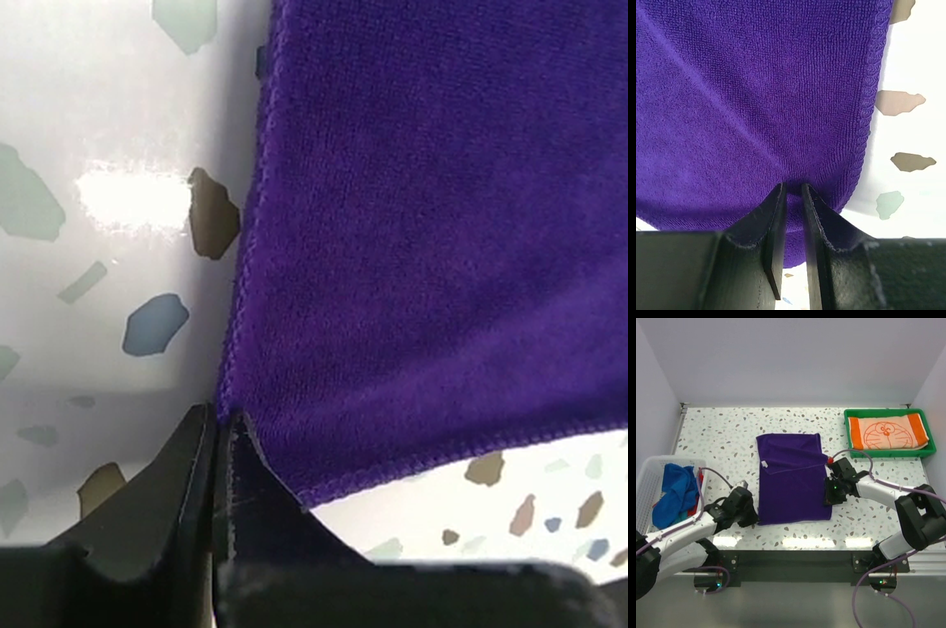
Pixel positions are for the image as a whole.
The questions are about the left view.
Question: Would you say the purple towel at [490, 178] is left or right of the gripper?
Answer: right

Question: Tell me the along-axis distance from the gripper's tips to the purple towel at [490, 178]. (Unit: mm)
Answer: 45 millimeters

